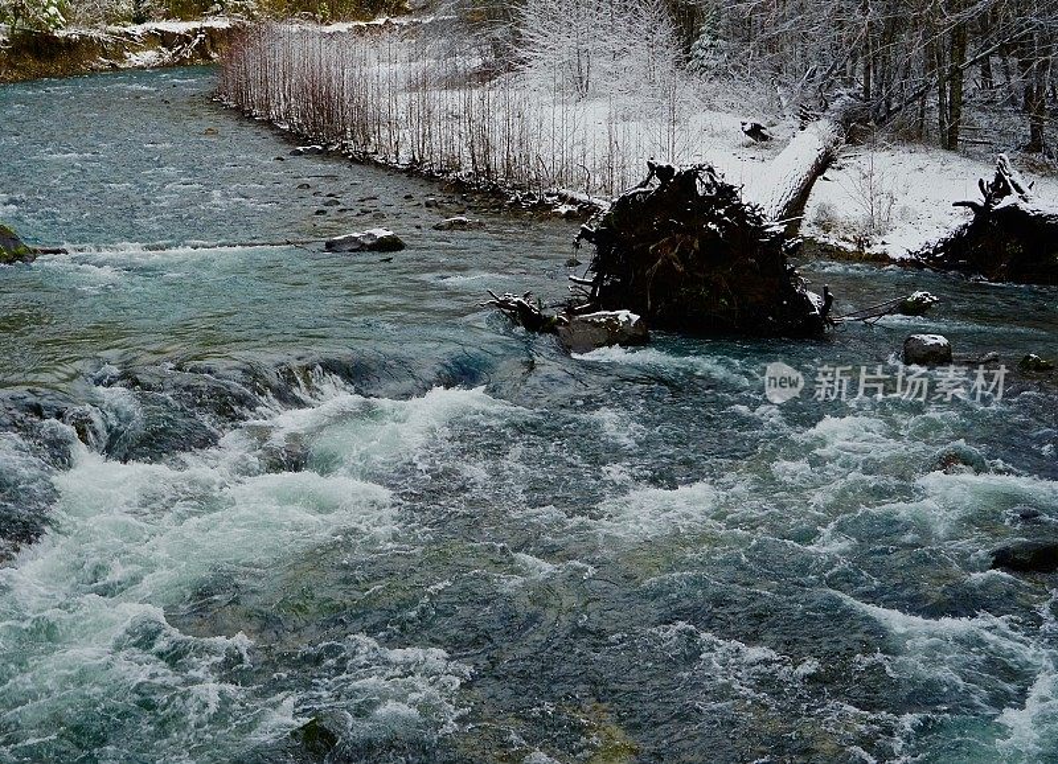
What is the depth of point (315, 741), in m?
4.373
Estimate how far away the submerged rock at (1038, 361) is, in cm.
935.9
